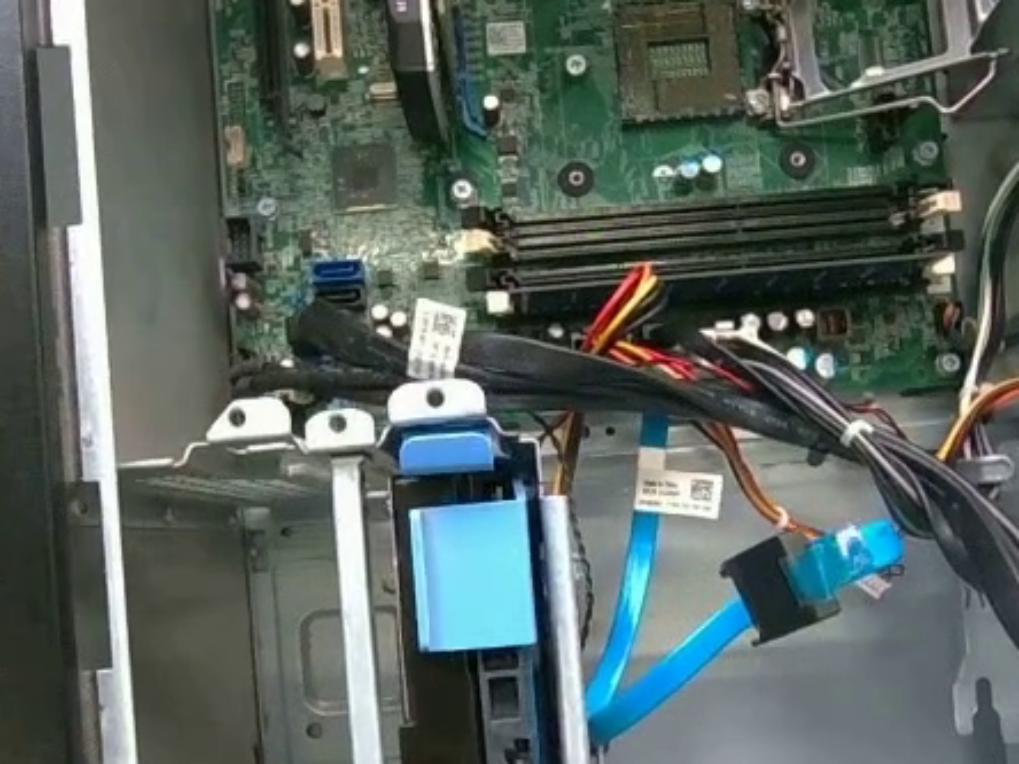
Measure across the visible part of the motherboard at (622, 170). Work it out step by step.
Physical size: about 24.4 cm
Endpoints: (223, 170), (944, 170)
Apparent size = 944 - 223 = 721 px
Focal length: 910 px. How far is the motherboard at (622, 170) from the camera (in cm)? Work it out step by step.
Distance from the camera = focal length * physical size / apparent size = 910 * 24.4 / 721 = 30.8 cm
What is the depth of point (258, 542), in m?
0.319
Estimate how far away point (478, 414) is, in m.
0.164
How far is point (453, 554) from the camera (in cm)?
16.5
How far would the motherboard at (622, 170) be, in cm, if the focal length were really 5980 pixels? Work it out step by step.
Distance from the camera = focal length * physical size / apparent size = 5980 * 24.4 / 721 = 202.4 cm
